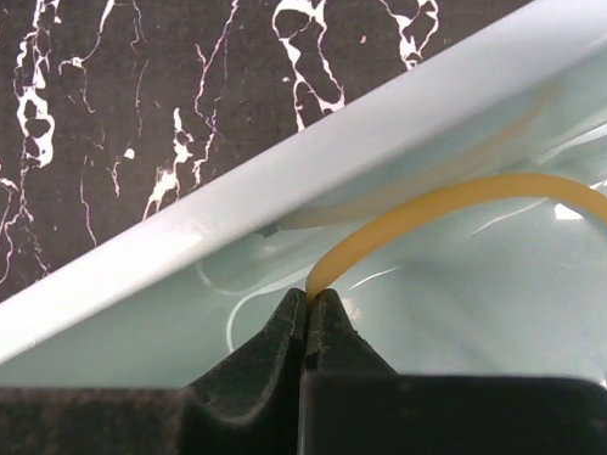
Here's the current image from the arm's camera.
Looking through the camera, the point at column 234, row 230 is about 9.4 cm away.
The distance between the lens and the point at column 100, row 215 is 28.4 cm.
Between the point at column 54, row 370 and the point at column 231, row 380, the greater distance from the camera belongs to the point at column 54, row 370.
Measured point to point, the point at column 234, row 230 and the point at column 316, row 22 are 16.8 cm apart.
